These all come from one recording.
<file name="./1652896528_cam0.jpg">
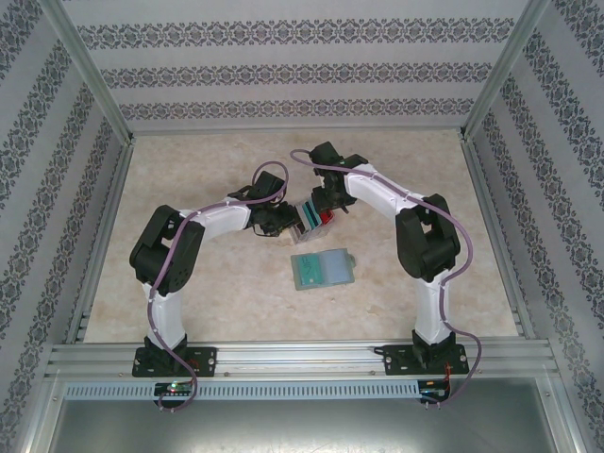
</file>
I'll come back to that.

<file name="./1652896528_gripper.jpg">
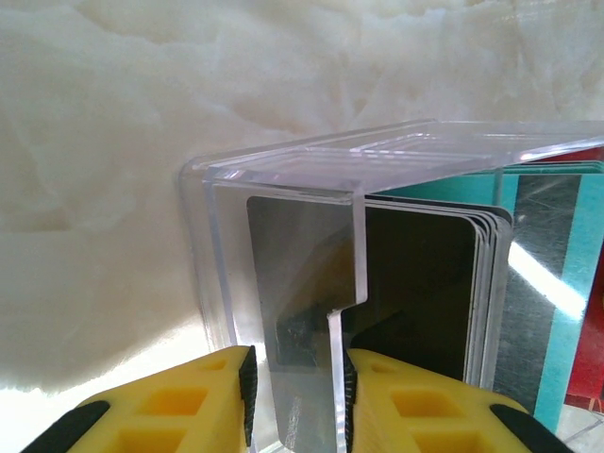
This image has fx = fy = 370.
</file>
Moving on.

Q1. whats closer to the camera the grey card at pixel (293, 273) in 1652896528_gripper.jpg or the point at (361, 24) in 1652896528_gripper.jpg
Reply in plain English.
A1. Should be the grey card at pixel (293, 273) in 1652896528_gripper.jpg.

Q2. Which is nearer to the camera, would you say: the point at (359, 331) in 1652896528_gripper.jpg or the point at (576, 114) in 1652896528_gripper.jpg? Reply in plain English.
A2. Looks like the point at (359, 331) in 1652896528_gripper.jpg.

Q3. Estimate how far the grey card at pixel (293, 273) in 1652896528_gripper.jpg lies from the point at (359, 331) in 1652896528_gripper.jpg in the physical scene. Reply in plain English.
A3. Best guess: 2.1 cm.

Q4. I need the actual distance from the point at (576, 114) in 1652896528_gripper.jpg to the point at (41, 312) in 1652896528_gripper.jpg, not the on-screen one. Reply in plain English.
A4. Around 24.9 cm, point to point.

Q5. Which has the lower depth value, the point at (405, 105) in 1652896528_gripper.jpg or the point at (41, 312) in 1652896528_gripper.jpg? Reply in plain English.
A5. the point at (41, 312) in 1652896528_gripper.jpg

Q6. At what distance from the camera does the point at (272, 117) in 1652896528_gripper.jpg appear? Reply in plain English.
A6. 10.1 cm, roughly.

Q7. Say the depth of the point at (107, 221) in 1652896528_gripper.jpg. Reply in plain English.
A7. Roughly 8.6 cm from the viewpoint.

